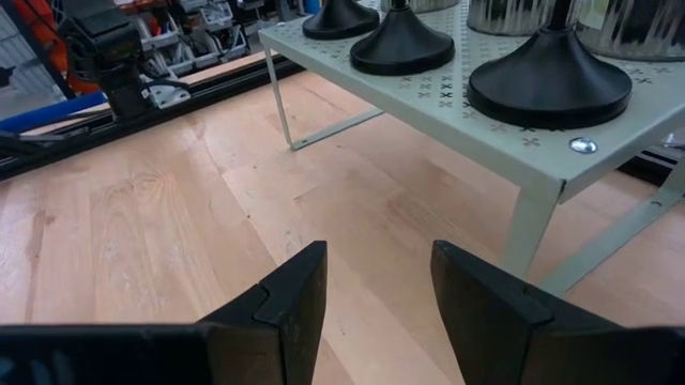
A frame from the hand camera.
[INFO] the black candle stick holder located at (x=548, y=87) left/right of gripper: right
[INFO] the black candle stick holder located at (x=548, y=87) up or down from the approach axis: up
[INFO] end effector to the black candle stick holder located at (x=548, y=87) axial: 52 mm
